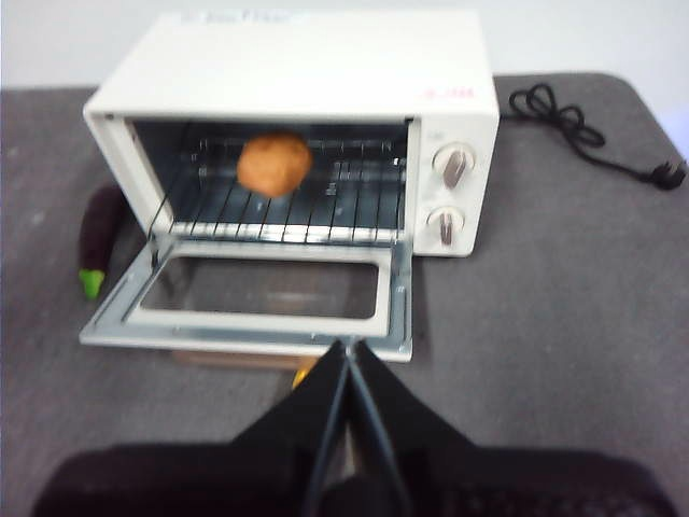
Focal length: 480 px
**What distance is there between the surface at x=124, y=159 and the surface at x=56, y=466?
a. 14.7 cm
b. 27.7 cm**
b

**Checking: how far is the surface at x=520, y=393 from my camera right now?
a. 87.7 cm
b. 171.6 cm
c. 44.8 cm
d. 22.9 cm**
c

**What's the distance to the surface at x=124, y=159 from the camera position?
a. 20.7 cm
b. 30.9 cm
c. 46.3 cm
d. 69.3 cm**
c

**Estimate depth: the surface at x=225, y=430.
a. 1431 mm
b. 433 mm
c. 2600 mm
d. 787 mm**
b

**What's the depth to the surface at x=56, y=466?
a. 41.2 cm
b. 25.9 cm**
a

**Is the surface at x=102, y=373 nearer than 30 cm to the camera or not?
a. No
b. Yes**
a

